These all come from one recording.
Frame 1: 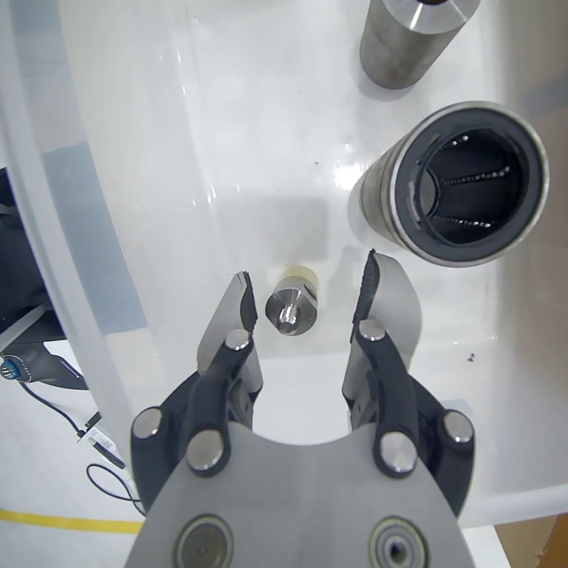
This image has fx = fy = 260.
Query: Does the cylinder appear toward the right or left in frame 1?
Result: Right
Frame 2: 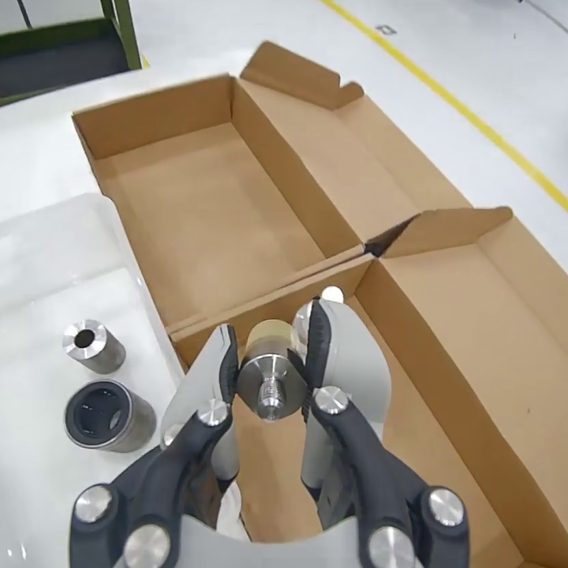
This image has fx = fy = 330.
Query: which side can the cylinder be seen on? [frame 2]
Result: Left
